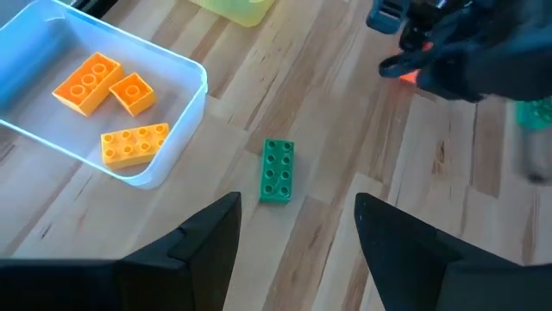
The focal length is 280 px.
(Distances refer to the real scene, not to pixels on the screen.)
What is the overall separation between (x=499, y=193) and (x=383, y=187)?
150 mm

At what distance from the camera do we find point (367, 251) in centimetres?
9.4

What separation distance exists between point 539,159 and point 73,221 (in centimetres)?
54.4

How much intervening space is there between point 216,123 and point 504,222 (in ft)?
1.16

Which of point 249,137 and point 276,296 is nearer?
point 276,296

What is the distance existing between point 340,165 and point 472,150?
0.587 feet

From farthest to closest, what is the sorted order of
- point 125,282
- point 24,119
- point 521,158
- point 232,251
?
point 521,158 → point 24,119 → point 232,251 → point 125,282

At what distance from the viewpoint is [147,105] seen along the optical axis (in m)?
0.30

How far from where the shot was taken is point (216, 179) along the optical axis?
0.29 metres

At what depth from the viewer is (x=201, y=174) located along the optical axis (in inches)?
11.51

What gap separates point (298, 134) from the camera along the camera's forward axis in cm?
32.5

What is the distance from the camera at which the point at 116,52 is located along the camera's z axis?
0.29 m

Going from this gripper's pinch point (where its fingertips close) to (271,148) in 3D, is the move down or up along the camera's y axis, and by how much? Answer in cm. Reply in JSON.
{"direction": "up", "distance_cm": 3.0}

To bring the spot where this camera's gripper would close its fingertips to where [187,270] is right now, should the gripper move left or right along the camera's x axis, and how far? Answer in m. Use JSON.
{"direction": "left", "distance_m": 0.029}

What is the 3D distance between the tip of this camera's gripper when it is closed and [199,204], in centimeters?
19.6

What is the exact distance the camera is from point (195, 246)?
6.4 cm

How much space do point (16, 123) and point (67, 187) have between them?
9.1cm

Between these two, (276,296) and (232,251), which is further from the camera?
(276,296)

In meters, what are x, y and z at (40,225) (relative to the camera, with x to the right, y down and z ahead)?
(-0.218, 0.062, 0.255)

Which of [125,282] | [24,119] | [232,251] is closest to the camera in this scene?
[125,282]

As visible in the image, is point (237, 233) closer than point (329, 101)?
Yes

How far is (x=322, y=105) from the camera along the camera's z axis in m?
0.34

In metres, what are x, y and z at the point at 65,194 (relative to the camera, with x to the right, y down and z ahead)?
(-0.205, 0.035, 0.267)

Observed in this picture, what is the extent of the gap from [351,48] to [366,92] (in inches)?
2.77

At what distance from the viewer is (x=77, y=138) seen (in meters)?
0.29

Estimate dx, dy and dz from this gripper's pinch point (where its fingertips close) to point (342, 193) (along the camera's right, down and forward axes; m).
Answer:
(0.061, 0.020, 0.197)

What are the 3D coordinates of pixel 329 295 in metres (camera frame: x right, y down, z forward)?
(0.049, 0.131, 0.268)
